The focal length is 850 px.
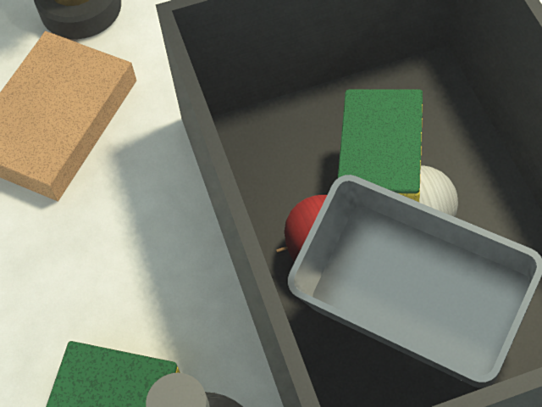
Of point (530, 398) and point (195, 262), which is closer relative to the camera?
point (530, 398)

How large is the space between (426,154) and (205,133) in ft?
0.88

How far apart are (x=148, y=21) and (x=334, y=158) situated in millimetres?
266

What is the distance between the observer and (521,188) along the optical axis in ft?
2.65

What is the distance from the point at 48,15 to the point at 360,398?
507mm

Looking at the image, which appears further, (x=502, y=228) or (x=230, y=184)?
(x=502, y=228)

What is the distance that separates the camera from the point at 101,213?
81.5 centimetres

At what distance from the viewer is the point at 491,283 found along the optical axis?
2.219 feet

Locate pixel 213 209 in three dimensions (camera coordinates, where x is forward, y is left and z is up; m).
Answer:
(0.807, 0.054, -0.005)

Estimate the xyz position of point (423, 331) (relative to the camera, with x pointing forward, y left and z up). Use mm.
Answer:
(679, -122, -103)

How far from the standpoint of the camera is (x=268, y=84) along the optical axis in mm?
844

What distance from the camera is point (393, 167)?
2.359ft

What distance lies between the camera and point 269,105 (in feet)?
2.83

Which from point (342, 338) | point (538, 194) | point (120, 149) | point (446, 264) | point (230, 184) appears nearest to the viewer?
point (230, 184)

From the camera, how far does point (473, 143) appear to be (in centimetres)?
83.3

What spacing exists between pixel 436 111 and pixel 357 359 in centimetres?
27.1

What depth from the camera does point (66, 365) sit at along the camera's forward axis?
2.317ft
